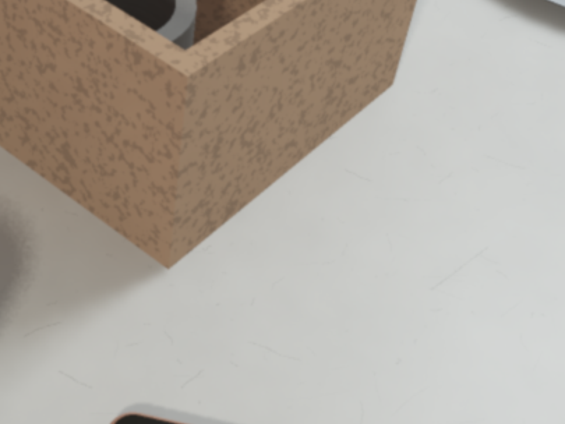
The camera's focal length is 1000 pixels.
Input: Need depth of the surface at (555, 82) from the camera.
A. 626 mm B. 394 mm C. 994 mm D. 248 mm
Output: A
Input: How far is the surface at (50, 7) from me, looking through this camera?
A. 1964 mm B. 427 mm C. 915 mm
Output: B
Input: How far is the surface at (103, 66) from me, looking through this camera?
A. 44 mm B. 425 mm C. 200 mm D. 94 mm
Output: B
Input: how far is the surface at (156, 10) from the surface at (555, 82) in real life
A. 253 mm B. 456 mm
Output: A
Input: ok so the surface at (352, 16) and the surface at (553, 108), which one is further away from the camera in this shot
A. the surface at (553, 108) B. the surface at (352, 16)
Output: A
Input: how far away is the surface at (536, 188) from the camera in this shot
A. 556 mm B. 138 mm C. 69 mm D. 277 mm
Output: A
